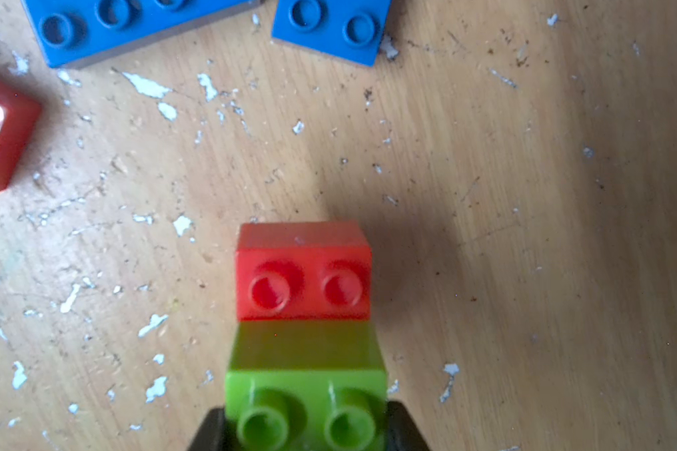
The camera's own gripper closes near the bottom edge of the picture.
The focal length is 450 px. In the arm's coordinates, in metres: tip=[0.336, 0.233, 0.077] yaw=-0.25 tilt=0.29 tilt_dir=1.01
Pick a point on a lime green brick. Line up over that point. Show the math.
Lime green brick: at (308, 371)
Going straight down, the gripper lands at: (293, 431)
Gap right in the picture ≈ 0.002 m
Gap up in the picture ≈ 0.021 m
Picture right, in the arm's axes = (cos(yaw), sin(yaw)) = (cos(-0.25), sin(-0.25)) = (0.969, -0.247)
Picture up, in the arm's axes = (-sin(yaw), cos(yaw)) = (0.247, 0.969)
Move = gap right × picture right + gap up × picture up = 0.002 × (0.969, -0.247) + 0.021 × (0.247, 0.969) = (0.007, 0.020) m
Goal = tip + move = (0.336, 0.233) + (0.007, 0.020) = (0.343, 0.253) m
Length of the move = √(0.007² + 0.020²) = 0.021 m
Lined up before the move (within 0.02 m)? 0.021 ≥ 0.02, so no
